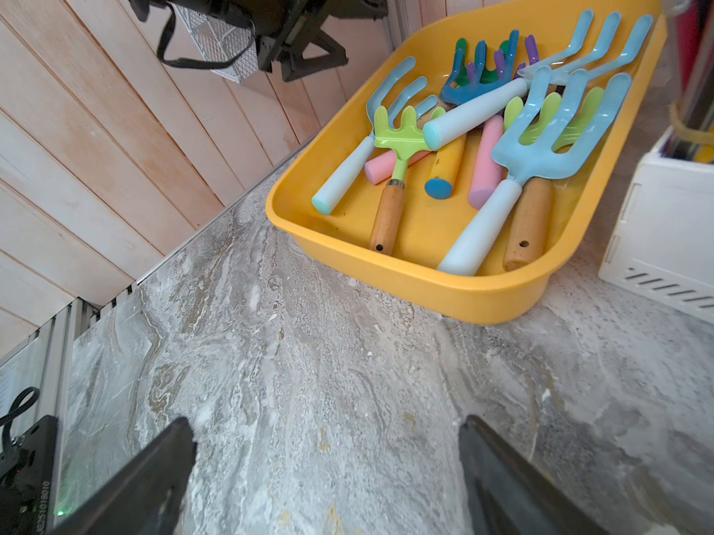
What is the distance between the camera and the hand rakes at x=557, y=144? Measure in mm. No need to be exact. Return JSON. -> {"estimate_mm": 257}
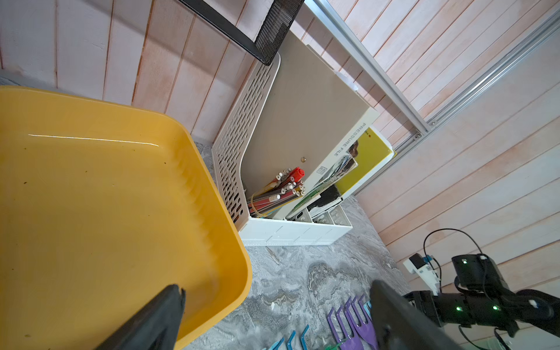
What is the distance between the camera and the storage box at x=90, y=197? Measure in mm. No need to be exact. Return JSON. -> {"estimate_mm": 281}
